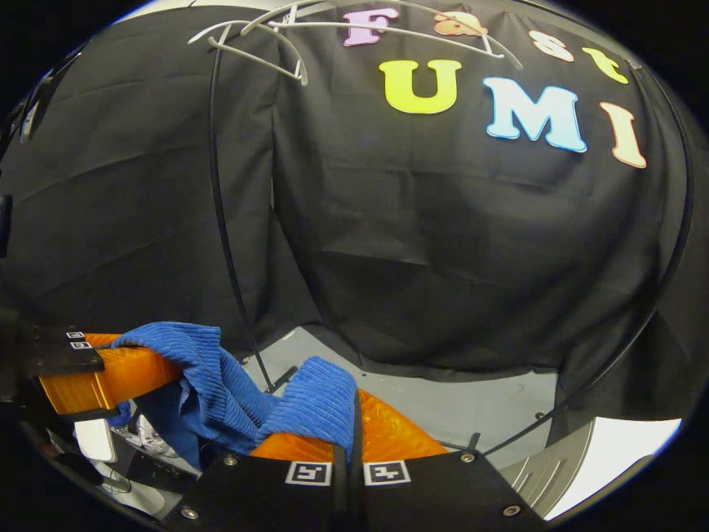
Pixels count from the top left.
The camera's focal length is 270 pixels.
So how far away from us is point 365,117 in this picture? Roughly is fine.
31 in.

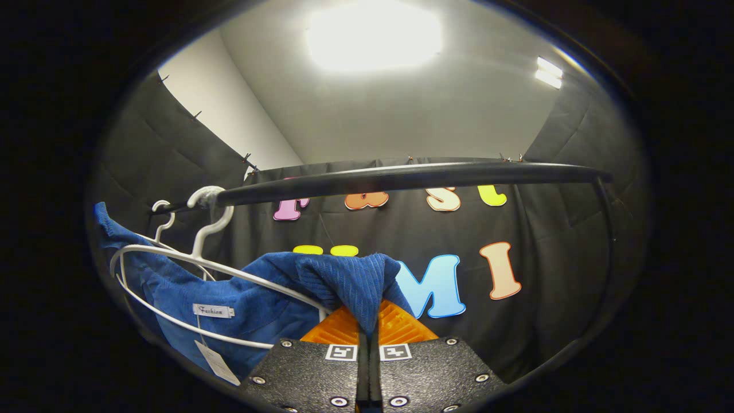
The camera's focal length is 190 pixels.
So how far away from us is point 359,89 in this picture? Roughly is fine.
66 in.

